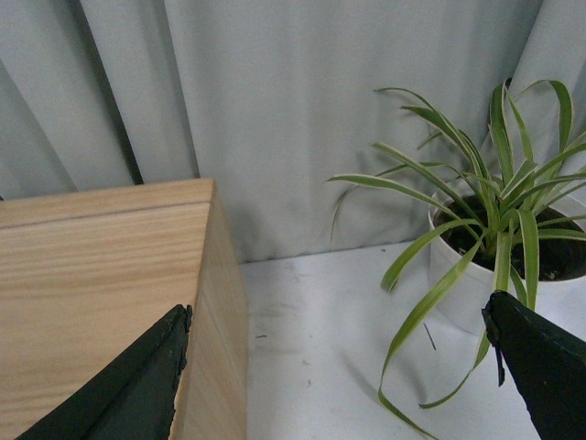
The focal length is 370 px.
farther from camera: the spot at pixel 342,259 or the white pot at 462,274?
The spot at pixel 342,259
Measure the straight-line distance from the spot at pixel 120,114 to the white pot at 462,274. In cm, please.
Approximately 39 cm
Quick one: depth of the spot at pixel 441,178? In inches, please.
Approximately 18 in
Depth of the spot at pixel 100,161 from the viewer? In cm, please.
Approximately 38 cm
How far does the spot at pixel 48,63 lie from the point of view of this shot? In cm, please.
Approximately 31 cm
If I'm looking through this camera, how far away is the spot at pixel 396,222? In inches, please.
Approximately 21 in
